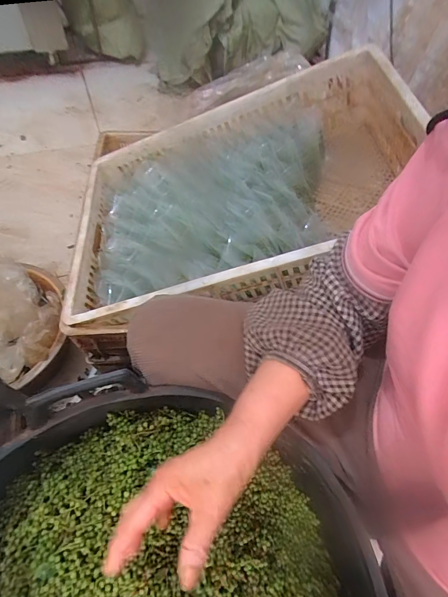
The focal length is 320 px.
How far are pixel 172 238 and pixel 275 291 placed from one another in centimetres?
31.9

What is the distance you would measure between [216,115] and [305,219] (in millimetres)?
356

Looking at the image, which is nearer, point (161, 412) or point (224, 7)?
point (161, 412)

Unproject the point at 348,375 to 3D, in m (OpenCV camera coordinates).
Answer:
(0.119, 0.074, 0.308)

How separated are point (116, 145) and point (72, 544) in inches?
35.58

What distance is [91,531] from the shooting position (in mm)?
323

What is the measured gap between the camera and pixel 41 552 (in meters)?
0.313

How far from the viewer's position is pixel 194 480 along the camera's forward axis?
0.849ft

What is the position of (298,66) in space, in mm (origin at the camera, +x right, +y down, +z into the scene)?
(257, -801, 1107)

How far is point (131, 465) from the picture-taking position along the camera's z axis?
1.180 ft

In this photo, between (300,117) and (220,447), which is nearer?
(220,447)

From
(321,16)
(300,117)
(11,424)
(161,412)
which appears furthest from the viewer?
(321,16)

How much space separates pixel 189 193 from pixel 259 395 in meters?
0.488

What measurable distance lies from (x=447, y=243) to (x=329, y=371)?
153 millimetres

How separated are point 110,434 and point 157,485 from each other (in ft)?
0.578

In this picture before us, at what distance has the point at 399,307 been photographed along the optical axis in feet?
0.836

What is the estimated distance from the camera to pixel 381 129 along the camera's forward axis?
2.144 ft

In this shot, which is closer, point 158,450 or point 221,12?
point 158,450

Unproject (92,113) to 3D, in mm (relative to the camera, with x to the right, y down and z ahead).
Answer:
(-602, -848, 1474)

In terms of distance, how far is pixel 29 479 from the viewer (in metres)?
0.391

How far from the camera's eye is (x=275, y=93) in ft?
2.120

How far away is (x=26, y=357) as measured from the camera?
63.9 cm

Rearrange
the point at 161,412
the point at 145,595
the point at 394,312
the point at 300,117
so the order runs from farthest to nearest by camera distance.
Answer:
the point at 300,117, the point at 161,412, the point at 145,595, the point at 394,312
